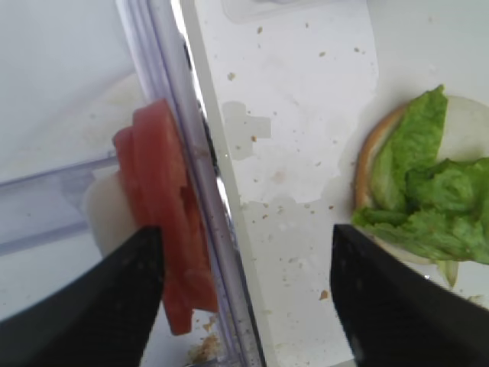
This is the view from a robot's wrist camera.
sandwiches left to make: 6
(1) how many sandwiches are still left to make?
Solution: there are 6 sandwiches left to make.
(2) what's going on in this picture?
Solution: a gripper with two dark, blurry fingers is over a food prep area, with food in a divided container on one side and more food on a white surface on the other.
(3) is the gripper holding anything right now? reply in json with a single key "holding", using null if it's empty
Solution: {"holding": null}
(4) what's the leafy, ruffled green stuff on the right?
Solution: it looks like lettuce.
(5) What planar nudge makes the fingers point straight at the upright red tomato slices located at column 164, row 222? Measure in cm. Round it.
Solution: 3 cm left and 1 cm up.
